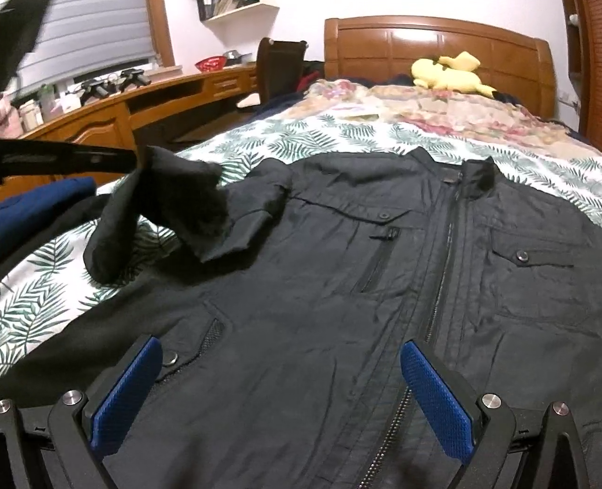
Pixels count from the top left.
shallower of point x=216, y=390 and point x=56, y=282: Point x=216, y=390.
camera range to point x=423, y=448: 11.5 cm.
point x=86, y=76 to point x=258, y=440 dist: 182.1 cm.
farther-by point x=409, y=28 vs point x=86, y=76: 19.9 cm.
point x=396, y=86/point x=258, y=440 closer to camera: Point x=258, y=440.
